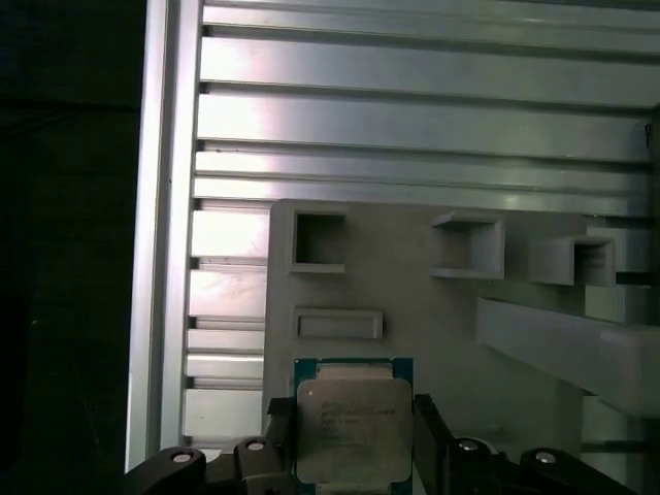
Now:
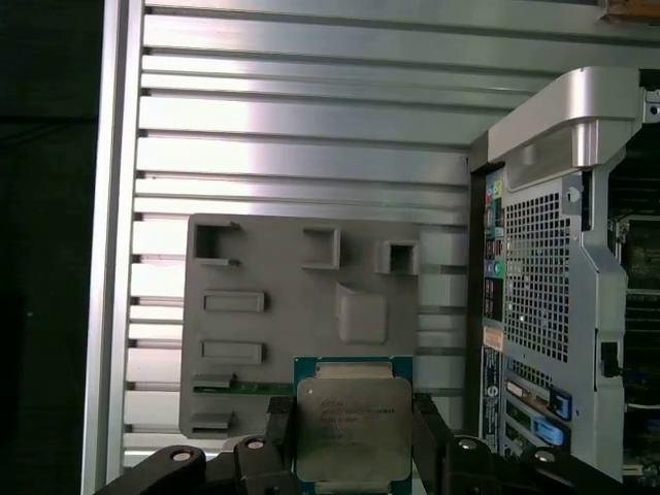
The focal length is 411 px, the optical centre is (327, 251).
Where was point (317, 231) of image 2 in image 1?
[458, 224]
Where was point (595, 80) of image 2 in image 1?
out of view
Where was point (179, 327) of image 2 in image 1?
[257, 359]
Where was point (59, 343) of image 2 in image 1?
[68, 355]
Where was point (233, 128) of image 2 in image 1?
[331, 82]
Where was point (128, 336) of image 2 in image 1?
[185, 370]
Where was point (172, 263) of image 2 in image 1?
[246, 269]
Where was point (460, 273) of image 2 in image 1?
[640, 284]
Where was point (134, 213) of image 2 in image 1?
[193, 201]
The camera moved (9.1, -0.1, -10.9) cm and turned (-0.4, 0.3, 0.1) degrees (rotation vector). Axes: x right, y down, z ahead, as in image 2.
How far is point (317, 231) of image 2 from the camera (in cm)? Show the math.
In image 1: (458, 224)
Lens distortion: small
With the camera's turn undone = (458, 224) rotated by (0.4, -0.3, -0.1) degrees = (456, 221)
Shift in x = 456 - 317 = 139 px
Pixels from centre = 456 - 327 = 129 px
Depth = (focal length × move right - pixels from centre × move ahead) / shift = (411 × 9.1 - 129 × (-10.9)) / 139 = (3740.1 - (-1406.1)) / 139 = 5146.2 / 139 = 37.0 cm
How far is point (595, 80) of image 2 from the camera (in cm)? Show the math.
In image 1: out of view, so can't triangulate
Estimated depth ≈ 23.2 cm
